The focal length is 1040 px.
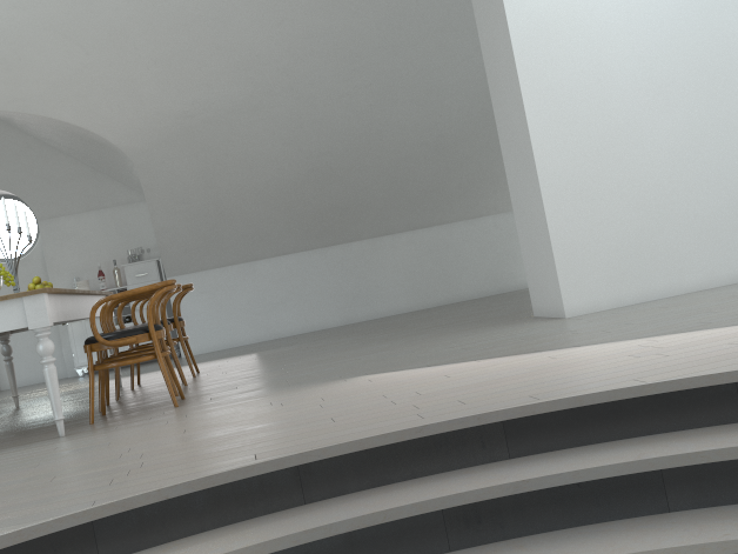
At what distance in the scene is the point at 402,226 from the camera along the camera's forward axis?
1185 centimetres

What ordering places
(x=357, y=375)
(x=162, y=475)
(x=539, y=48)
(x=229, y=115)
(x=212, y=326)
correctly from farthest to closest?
(x=212, y=326) → (x=229, y=115) → (x=539, y=48) → (x=357, y=375) → (x=162, y=475)

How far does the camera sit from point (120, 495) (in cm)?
333

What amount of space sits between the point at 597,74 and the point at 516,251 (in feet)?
17.3

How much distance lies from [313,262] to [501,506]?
28.3ft

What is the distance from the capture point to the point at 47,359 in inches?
216

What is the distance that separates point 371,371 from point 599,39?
2.82m

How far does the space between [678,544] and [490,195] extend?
9.04 metres

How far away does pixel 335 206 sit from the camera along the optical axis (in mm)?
11288

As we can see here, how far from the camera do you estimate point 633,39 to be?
7.00 meters

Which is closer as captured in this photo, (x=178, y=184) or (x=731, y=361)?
(x=731, y=361)

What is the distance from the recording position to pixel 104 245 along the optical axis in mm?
12161

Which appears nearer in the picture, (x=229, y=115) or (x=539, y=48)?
(x=539, y=48)

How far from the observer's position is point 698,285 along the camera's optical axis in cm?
703

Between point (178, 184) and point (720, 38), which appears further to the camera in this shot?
point (178, 184)

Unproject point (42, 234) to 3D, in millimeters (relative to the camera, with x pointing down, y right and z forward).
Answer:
(-496, -3824, 12063)

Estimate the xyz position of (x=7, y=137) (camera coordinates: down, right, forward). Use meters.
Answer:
(-1.52, -3.92, 11.13)

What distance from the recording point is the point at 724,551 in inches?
113

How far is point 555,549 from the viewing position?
121 inches

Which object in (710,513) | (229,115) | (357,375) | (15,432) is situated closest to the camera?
(710,513)

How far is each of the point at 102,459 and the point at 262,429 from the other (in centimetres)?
68

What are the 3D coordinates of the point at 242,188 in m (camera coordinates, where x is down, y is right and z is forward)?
(-0.91, -1.31, 10.71)

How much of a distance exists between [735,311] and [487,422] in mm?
2275
